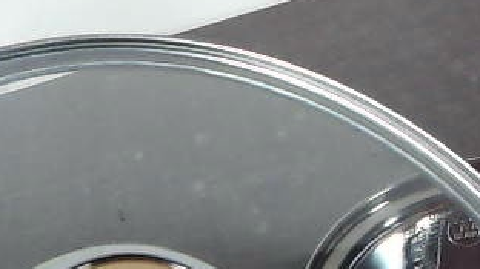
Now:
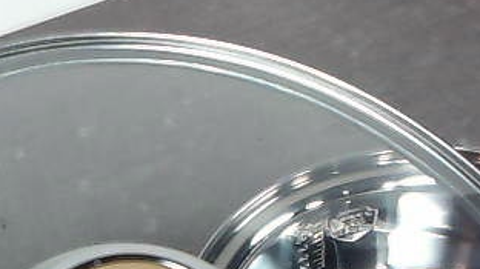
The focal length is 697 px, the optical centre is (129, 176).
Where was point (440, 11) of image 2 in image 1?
out of view
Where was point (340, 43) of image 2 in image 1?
[459, 68]
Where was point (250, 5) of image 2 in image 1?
[367, 29]
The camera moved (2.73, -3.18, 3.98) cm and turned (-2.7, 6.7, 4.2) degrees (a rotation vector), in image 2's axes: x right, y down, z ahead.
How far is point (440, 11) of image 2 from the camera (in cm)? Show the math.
Same point in image 1: out of view, so can't triangulate
Depth: about 67.9 cm
